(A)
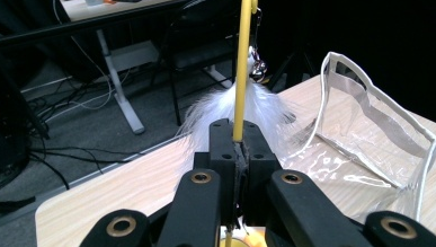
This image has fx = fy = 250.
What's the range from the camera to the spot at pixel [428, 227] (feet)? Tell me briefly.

1.3 feet.

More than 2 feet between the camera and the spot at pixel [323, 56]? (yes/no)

yes

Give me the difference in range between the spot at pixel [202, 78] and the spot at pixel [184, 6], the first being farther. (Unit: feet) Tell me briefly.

Looks like 3.1 feet.

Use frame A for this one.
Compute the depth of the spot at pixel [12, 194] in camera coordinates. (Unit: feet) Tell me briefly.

The depth is 4.0 feet.

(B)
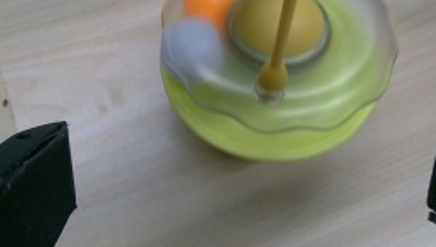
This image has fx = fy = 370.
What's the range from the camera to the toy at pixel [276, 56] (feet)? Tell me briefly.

The toy at pixel [276, 56] sits about 0.3 feet away.

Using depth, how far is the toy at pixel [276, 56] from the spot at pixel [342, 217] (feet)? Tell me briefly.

Best guess: 0.3 feet.

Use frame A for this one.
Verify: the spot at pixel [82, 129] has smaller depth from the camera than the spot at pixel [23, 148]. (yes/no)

no

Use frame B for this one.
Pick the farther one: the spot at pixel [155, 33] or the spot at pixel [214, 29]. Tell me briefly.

The spot at pixel [155, 33] is further away.

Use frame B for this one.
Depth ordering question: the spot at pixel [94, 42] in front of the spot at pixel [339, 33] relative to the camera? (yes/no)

no

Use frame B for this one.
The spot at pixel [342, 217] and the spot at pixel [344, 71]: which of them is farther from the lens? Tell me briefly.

Farther: the spot at pixel [342, 217]

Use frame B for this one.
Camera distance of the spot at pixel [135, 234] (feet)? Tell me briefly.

Approximately 0.5 feet.

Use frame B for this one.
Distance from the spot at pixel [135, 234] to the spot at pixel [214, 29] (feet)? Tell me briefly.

Around 0.3 feet, point to point.

